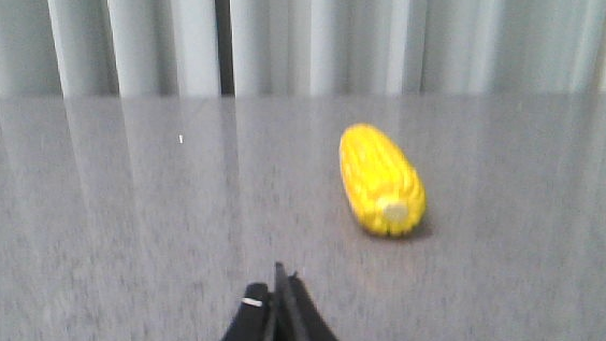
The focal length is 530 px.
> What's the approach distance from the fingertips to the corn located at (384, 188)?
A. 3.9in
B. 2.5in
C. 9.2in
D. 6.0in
C
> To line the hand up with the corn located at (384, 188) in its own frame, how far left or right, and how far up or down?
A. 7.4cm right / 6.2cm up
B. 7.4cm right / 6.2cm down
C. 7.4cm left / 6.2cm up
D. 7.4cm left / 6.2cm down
B
